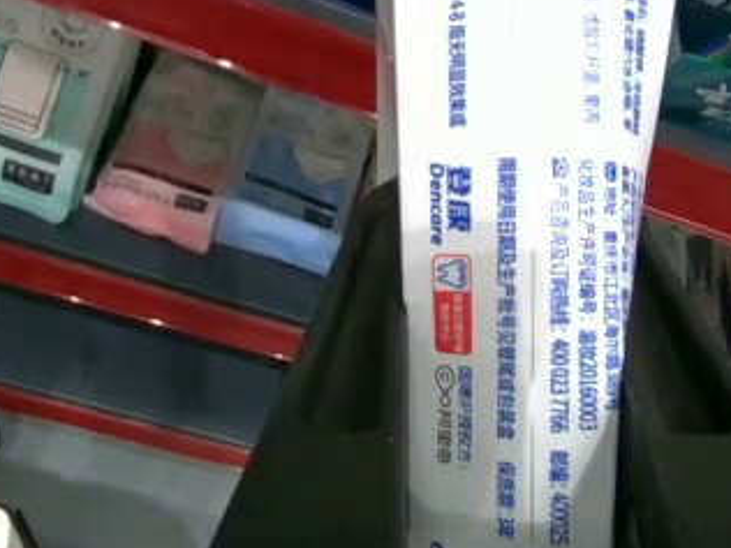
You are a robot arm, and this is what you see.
Find the depth of pixel (x=98, y=63). I need it in cm. Answer: 68.4
Is distance camera to pixel (x=729, y=172) smaller than 30 centimetres? Yes or no? Answer: No.
Depth to pixel (x=308, y=216), please. I need it in cm. Answer: 73.9
Quick one: pixel (x=151, y=193) or pixel (x=713, y=209), which is farther out from the camera? Answer: pixel (x=151, y=193)
How far off is pixel (x=200, y=172) from whoever took this picture? I need it in cm. Answer: 73.2
